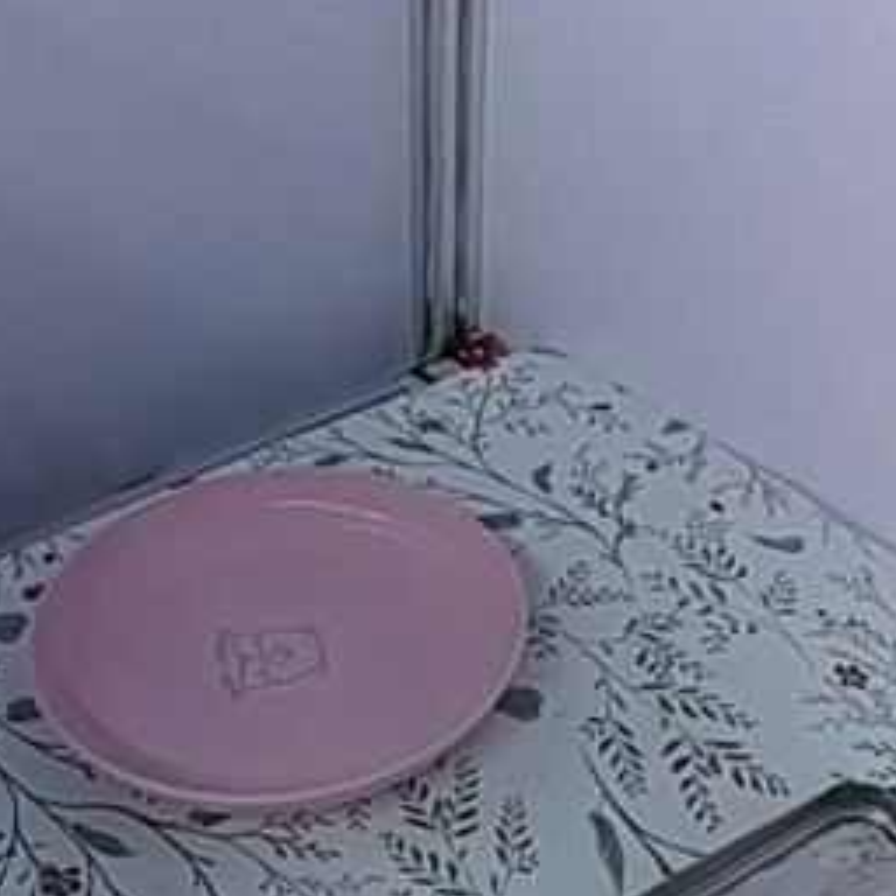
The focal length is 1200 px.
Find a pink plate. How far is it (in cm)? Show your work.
Pixel: (278, 635)
Edge pixels: (33, 640), (523, 640)
Size in pixels = 523 - 33 = 490 px
True size ~ 19.5 cm
Depth = focal length * true size / size in pixels = 1200 * 19.5 / 490 = 47.8 cm
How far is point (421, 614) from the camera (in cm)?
48.9
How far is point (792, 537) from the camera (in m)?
0.55
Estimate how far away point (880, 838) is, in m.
0.41
